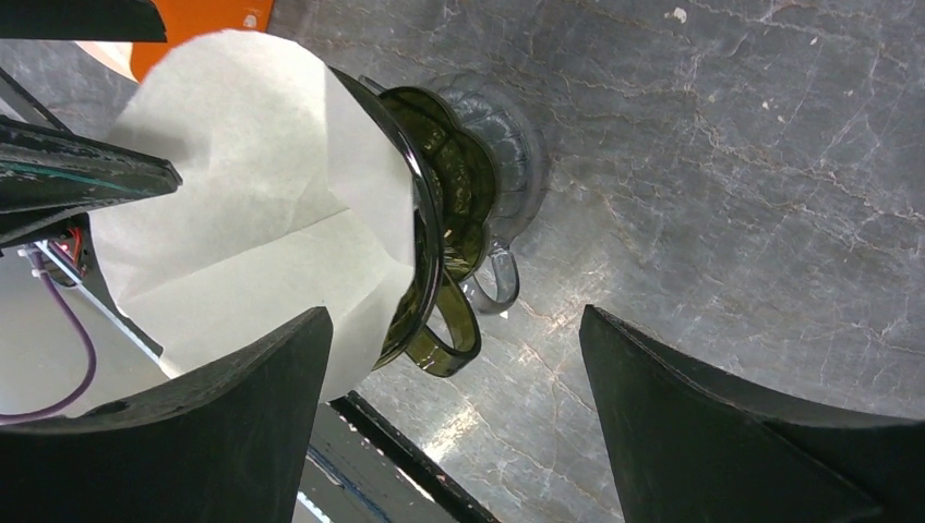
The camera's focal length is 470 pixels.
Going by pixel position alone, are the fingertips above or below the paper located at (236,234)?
Below

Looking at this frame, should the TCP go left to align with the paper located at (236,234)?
Yes

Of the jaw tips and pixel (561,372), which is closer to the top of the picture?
The jaw tips

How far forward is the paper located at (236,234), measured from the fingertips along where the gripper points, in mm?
23 mm

